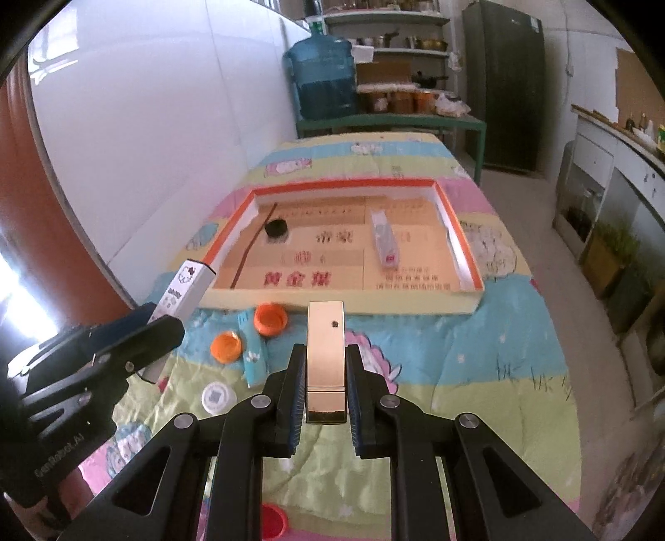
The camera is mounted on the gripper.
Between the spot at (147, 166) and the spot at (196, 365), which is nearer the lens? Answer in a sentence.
The nearer to the camera, of the spot at (196, 365) and the spot at (147, 166), is the spot at (196, 365).
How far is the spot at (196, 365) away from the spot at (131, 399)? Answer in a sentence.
The vector from the spot at (196, 365) to the spot at (131, 399) has a length of 0.096 metres.
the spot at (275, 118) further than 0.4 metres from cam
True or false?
True.
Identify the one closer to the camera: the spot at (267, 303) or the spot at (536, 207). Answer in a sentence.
Comparing the spot at (267, 303) and the spot at (536, 207), the smaller distance from the camera belongs to the spot at (267, 303).
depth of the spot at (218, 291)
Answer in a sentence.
The picture puts the spot at (218, 291) at a depth of 0.239 metres.
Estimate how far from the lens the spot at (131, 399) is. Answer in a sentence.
The distance between the camera and the spot at (131, 399) comes out to 0.193 metres.
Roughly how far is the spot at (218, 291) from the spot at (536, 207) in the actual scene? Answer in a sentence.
A straight line from the spot at (218, 291) to the spot at (536, 207) would be 1.863 metres long.
